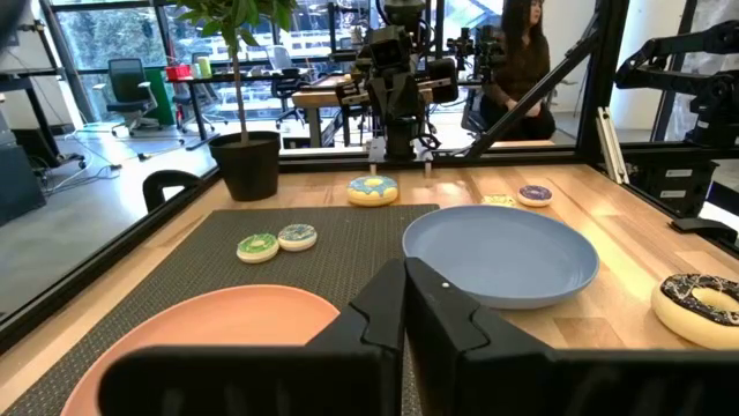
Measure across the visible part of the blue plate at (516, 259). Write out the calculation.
Real span ~ 18.2 cm
Edge pixels: (403, 245), (597, 269)
Apparent span = sqrt((597 - 403)**2 + (269 - 245)**2) = 195 px
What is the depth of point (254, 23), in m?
0.562
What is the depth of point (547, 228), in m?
0.434
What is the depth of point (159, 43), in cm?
387.8
